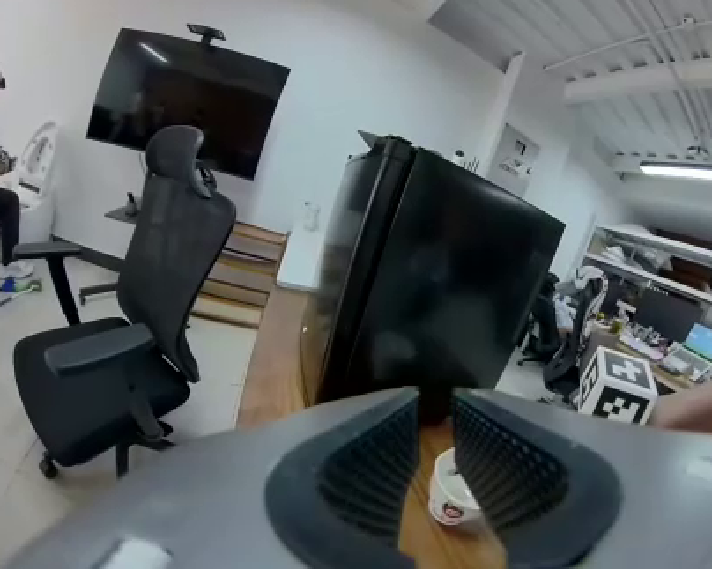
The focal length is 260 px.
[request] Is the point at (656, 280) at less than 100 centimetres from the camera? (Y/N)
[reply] N
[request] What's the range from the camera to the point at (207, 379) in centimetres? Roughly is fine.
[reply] about 135 centimetres
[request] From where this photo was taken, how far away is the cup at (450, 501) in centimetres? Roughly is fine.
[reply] about 28 centimetres
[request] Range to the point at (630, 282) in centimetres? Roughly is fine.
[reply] about 225 centimetres
